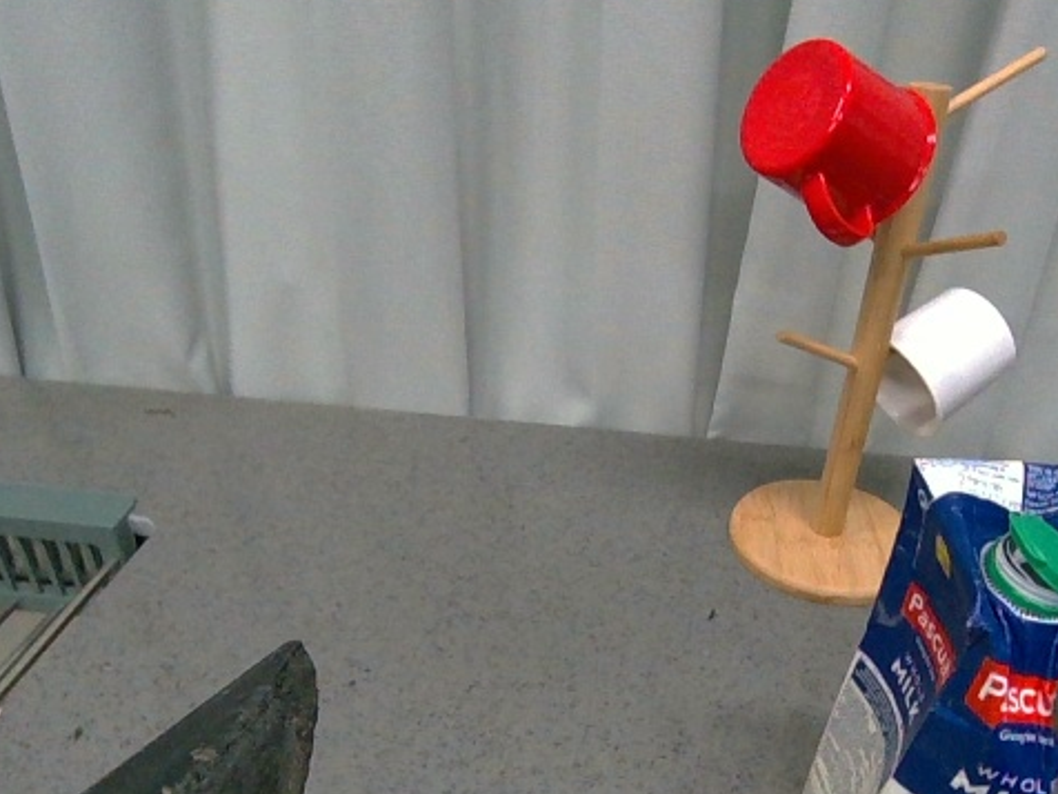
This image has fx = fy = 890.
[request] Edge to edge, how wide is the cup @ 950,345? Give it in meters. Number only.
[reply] 0.063
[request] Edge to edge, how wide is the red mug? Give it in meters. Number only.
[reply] 0.093
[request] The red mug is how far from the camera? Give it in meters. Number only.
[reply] 0.408
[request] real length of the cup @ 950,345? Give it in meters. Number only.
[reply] 0.092
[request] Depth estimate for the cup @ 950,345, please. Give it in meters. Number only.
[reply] 0.521
